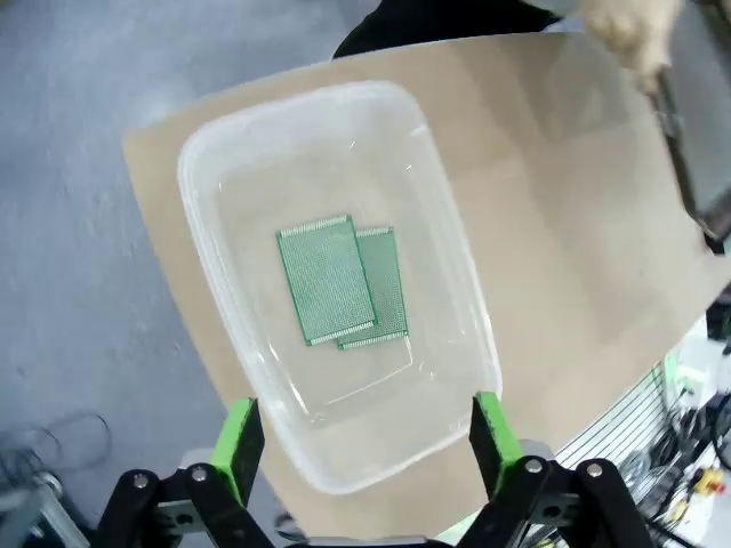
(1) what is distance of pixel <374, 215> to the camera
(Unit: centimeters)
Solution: 43.0 cm.
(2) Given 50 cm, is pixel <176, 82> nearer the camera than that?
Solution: No.
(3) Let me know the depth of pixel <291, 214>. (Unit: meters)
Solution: 0.404 m.
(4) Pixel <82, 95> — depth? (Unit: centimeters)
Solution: 101.8 cm.
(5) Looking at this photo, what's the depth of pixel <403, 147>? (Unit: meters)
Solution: 0.373 m.
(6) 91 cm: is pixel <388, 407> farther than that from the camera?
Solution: No.
